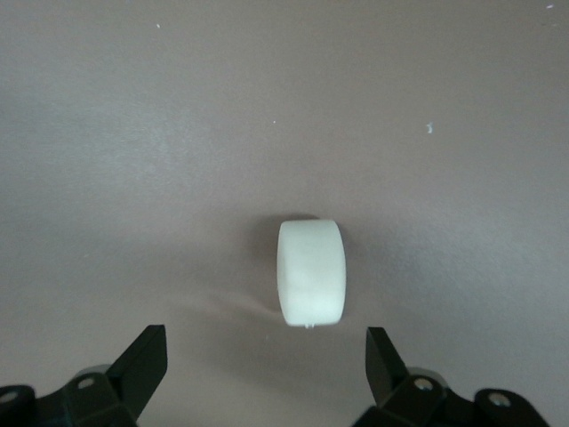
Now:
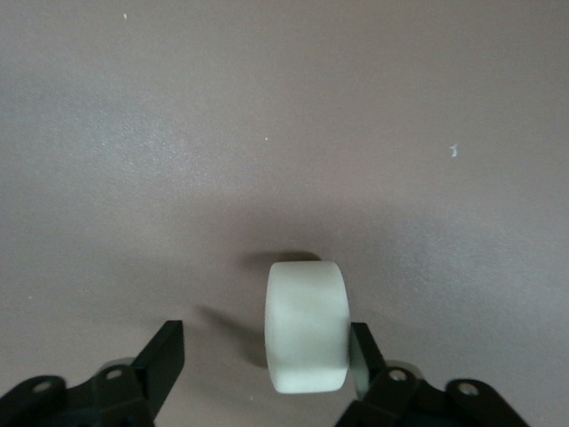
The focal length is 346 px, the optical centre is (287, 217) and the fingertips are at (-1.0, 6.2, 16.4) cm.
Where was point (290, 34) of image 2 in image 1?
[291, 35]
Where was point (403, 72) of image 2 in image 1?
[386, 64]
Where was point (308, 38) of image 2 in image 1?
[307, 38]
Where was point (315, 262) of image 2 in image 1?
[316, 221]
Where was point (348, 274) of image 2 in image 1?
[345, 233]
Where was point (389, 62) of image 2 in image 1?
[375, 56]
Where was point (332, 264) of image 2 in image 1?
[332, 222]
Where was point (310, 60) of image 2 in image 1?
[308, 56]
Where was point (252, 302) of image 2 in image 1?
[264, 258]
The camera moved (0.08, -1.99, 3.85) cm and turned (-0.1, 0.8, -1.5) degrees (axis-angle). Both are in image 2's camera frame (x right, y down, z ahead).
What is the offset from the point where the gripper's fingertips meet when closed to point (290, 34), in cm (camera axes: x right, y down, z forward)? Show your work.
Match in image 1: (291, 35)
Lens distortion: small
With the camera's turn undone = (291, 35) rotated by (0.1, -0.8, 1.5) degrees = (291, 34)
Disparity in x = 291 - 290 = 1 px, too small to triangulate
Depth: about 17.1 cm
Right of the camera = (x - centre x) * depth / focal length = (290 - 287) * 17.1 / 346 = 0.1 cm
Down from the camera = (y - centre y) * depth / focal length = (34 - 217) * 17.1 / 346 = -9.0 cm
From the fingertips = (right, down, depth) - fingertips = (0.1, -9.0, 17.1) - (-1.0, 6.2, 16.4) = (1.1, -15.2, 0.7) cm
Would closing now pinch that exact spot? no
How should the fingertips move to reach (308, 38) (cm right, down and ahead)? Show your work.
Match in image 1: (307, 38)
Lens distortion: small
With the camera's turn undone = (307, 38) rotated by (0.1, -0.8, 1.5) degrees = (307, 38)
Disparity in x = 307 - 308 = -1 px, too small to triangulate
Depth: about 17.2 cm
Right of the camera = (x - centre x) * depth / focal length = (308 - 287) * 17.2 / 346 = 1.0 cm
Down from the camera = (y - centre y) * depth / focal length = (38 - 217) * 17.2 / 346 = -8.9 cm
From the fingertips = (right, down, depth) - fingertips = (1.0, -8.9, 17.2) - (-1.0, 6.2, 16.4) = (2.0, -15.1, 0.8) cm
Would closing now pinch that exact spot? no
